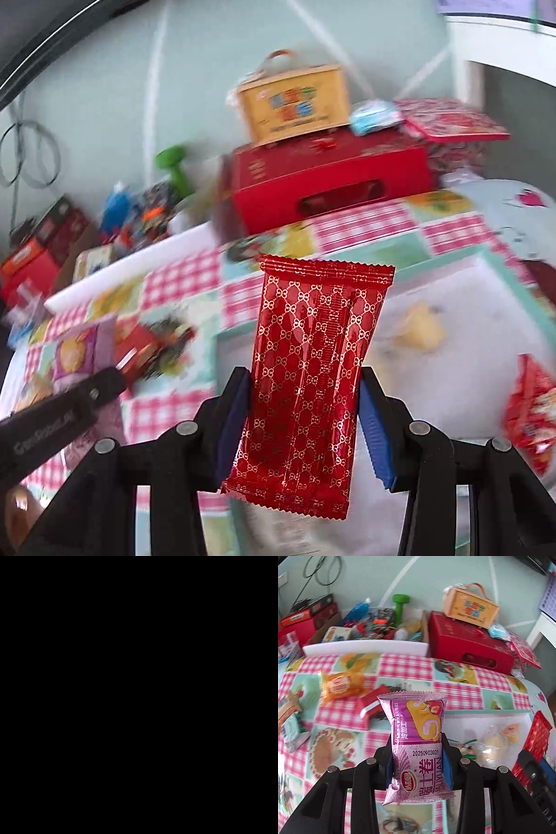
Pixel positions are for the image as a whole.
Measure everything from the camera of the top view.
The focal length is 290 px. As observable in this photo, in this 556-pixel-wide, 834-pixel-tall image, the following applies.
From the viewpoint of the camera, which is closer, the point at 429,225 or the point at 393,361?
the point at 393,361

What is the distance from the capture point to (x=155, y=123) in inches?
21.72

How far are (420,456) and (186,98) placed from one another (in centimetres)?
69.1

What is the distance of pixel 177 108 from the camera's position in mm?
535

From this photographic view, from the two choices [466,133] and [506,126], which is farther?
[506,126]

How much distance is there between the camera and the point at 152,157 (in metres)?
0.605

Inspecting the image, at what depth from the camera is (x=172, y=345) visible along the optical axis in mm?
313

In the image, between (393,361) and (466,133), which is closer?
(393,361)

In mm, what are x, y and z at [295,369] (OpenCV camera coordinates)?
(7, 36, 107)

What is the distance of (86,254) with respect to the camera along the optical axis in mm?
547

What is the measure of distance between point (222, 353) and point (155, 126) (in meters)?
0.565

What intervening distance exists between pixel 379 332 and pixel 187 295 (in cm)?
23.4

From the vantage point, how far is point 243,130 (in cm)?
59.4

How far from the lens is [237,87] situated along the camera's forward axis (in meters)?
0.460

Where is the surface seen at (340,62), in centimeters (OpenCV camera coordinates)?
(12.7, -48.6, 49.5)

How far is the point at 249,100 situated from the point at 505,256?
19.25 inches

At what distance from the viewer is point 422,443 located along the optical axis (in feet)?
0.200
